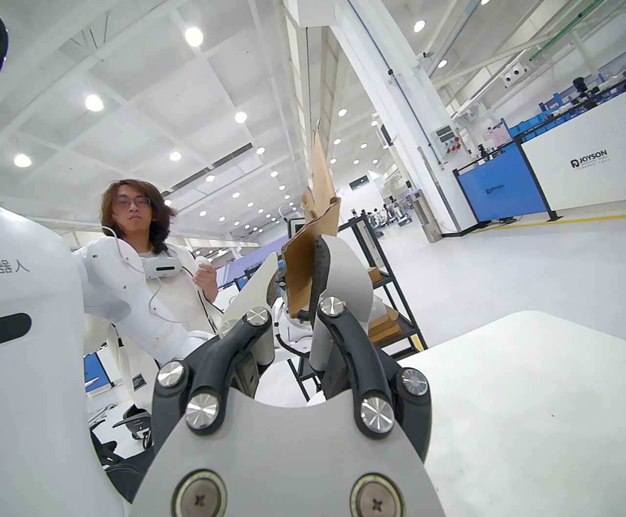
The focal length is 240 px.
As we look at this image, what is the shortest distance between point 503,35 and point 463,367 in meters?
6.119

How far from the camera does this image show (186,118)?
3.635 m

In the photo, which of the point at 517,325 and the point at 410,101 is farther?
the point at 410,101

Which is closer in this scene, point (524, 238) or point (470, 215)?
point (524, 238)

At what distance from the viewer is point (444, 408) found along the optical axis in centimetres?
38.5

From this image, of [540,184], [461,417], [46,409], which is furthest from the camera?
[540,184]

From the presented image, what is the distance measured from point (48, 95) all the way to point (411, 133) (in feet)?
14.015

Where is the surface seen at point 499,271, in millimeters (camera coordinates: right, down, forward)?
(2016, 183, 2150)

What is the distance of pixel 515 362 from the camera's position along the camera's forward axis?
389 mm

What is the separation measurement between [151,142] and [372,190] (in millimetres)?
4068

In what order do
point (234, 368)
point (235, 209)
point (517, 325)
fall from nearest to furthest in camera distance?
1. point (234, 368)
2. point (517, 325)
3. point (235, 209)

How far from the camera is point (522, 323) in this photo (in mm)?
463

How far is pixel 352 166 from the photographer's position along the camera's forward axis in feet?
17.057

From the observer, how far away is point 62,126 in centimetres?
277.6

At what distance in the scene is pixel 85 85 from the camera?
8.258 feet

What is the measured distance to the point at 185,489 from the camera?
0.048 metres

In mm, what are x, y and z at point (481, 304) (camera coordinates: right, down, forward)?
(1542, 423, 1824)

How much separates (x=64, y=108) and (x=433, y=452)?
163.58 inches

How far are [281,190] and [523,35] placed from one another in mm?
5499

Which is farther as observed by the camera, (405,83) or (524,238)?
(405,83)

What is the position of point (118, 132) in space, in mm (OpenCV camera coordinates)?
(-2465, -1708, 3267)

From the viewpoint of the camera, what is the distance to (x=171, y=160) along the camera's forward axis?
4237 millimetres

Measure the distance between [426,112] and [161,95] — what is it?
3651 millimetres
